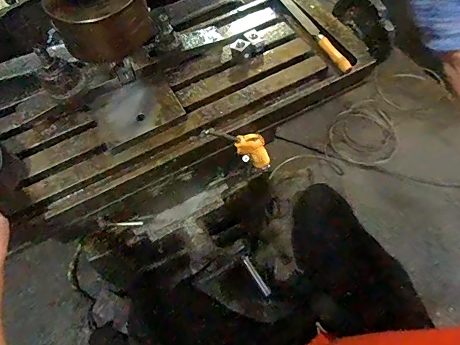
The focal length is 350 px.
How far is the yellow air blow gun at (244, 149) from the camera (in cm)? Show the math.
Opposite edges: (208, 128), (267, 169)
Actual size: about 11.7 cm
Apparent size = sqrt((267 - 208)^2 + (169 - 128)^2) = 72 px
Depth = focal length * actual size / apparent size = 350 * 11.7 / 72 = 56.9 cm
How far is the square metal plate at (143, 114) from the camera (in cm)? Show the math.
Opposite edges: (95, 130), (174, 94)
Actual size: about 13.7 cm
Apparent size = sqrt((174 - 95)^2 + (130 - 94)^2) = 87 px
Depth = focal length * actual size / apparent size = 350 * 13.7 / 87 = 55.1 cm
